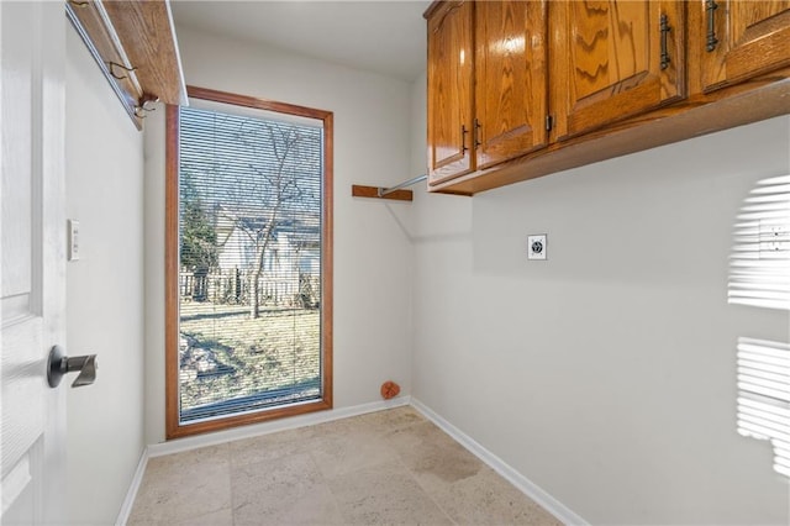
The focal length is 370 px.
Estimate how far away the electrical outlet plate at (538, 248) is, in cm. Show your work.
Opposite edges: (537, 234), (537, 260)
Physical span: about 12.6 cm
Apparent span = 260 - 234 = 26 px
Depth = focal length * physical span / apparent span = 370 * 12.6 / 26 = 179.3 cm
